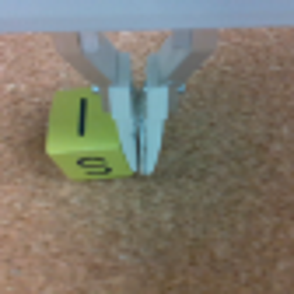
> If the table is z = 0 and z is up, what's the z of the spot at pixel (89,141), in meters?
0.022
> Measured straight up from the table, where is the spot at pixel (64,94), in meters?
0.023
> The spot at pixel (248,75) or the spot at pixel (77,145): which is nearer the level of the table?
spot at pixel (248,75)
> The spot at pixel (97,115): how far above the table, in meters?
0.024
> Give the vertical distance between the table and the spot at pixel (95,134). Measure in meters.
0.022
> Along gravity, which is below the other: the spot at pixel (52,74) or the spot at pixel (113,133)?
spot at pixel (52,74)
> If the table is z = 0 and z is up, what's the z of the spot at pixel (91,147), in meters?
0.021
